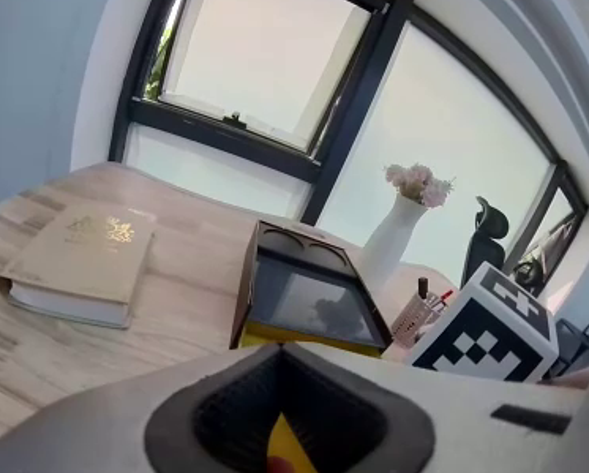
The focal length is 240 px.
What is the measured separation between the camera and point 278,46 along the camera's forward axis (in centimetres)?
89.7

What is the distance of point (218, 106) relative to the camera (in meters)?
1.018

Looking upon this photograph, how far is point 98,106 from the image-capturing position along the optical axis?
0.617m

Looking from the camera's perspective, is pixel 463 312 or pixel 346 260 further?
pixel 346 260

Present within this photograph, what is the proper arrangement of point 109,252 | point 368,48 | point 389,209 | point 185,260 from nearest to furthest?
point 109,252 → point 185,260 → point 368,48 → point 389,209

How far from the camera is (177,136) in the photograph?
89.7cm

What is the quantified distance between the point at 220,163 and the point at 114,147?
46.3 cm

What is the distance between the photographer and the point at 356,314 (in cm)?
34.9

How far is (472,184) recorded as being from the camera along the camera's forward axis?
124.0cm

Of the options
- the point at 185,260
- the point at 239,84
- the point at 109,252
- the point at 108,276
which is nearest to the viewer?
the point at 108,276

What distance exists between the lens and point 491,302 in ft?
0.346

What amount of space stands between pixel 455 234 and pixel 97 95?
1.929 m

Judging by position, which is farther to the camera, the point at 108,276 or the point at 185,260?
the point at 185,260

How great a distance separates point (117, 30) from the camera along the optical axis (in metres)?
0.512

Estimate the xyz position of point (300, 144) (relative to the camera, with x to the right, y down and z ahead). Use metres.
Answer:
(0.035, -0.454, 1.136)

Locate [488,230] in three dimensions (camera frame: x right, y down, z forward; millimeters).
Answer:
(921, -24, 975)

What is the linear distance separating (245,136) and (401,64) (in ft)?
2.620

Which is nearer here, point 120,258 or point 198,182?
point 120,258

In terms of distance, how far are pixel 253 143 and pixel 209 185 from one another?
282 millimetres

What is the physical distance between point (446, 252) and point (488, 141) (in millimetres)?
725

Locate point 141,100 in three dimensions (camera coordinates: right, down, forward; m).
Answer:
(-0.619, -0.558, 0.780)

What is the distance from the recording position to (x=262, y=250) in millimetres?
383

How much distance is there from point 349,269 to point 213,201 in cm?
43.4
